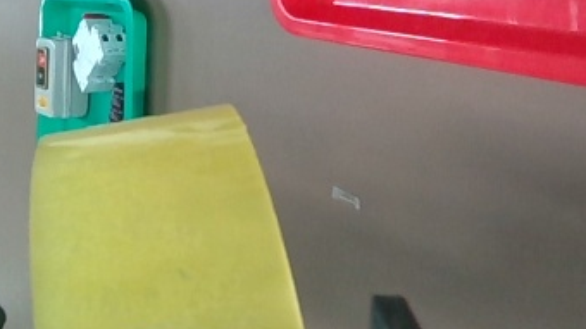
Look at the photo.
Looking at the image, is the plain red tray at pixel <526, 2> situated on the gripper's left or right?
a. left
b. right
b.
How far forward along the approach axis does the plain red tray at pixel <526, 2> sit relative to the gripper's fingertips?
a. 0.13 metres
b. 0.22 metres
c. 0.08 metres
b.
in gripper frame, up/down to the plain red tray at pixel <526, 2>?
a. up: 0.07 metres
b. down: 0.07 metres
a.
